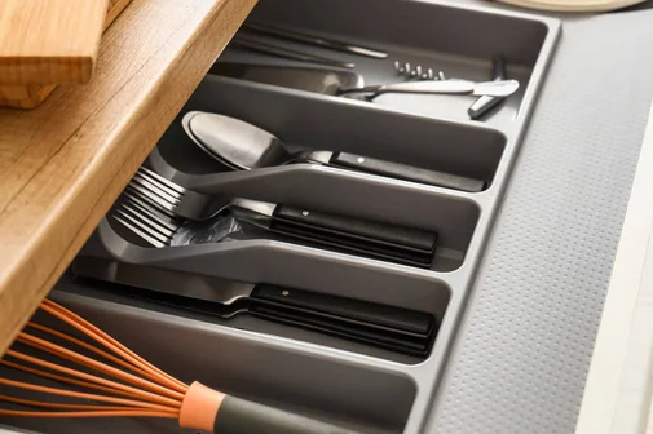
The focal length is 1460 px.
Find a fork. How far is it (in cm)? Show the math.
Location: (323, 229)
Opposite edges: (119, 200), (435, 247)
Span in pixels = √((435 − 119)² + (247 − 200)²) = 319 px
True span ≈ 18.1 cm
Depth = focal length × true span ÷ span in pixels = 1460 × 18.1 ÷ 319 = 82.8 cm
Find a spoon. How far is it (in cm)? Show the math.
Location: (273, 153)
Opposite edges: (185, 129), (482, 189)
Span in pixels = √((482 − 185)² + (189 − 129)²) = 303 px
True span ≈ 18.1 cm
Depth = focal length × true span ÷ span in pixels = 1460 × 18.1 ÷ 303 = 87.2 cm
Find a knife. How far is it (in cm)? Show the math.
Location: (268, 304)
Opposite edges: (71, 268), (433, 335)
Span in pixels = √((433 − 71)² + (335 − 268)²) = 368 px
True span ≈ 19.9 cm
Depth = focal length × true span ÷ span in pixels = 1460 × 19.9 ÷ 368 = 79.0 cm
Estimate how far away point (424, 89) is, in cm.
91.5
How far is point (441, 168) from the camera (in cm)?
87.7
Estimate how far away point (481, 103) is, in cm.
89.6
